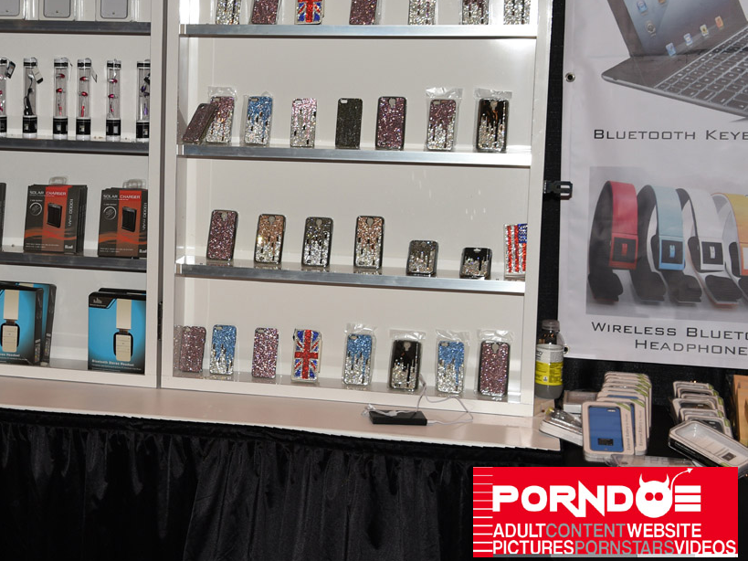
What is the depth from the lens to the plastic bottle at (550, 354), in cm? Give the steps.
Opposite edges: (553, 319), (547, 398)
Actual size parallel to the image plane: about 19.8 cm
Apparent size = sqrt((553 - 547)^2 + (398 - 319)^2) = 79 px
Focal length: about 1430 px
Depth = focal length * actual size / apparent size = 1430 * 19.8 / 79 = 358.4 cm
